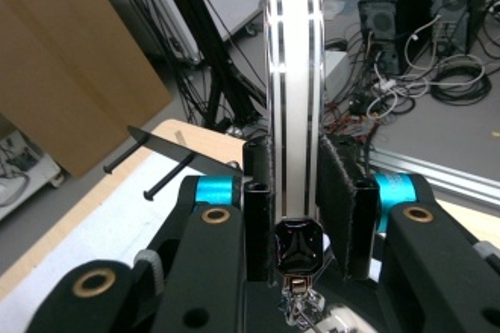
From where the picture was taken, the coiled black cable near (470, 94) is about 124.0 cm away.
